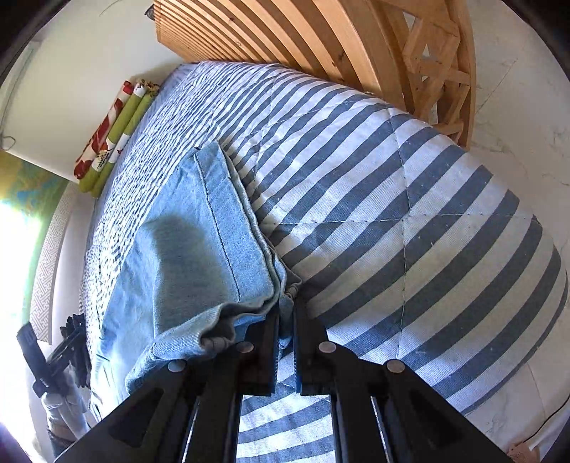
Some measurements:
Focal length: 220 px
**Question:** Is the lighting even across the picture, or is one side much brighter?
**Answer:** Much brighter on the left

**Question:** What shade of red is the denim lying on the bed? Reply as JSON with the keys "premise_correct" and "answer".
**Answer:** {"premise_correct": false, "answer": "The denim isn't red; it is light blue."}

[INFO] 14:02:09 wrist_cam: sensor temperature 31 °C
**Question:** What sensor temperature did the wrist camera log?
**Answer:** 31 °C

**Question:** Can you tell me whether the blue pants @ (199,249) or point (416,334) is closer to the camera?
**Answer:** point (416,334)

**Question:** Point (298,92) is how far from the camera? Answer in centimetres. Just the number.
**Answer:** 17.0

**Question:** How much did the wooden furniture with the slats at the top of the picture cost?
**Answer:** The photo can't tell me what it cost.

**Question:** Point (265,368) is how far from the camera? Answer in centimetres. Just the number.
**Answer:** 7.2

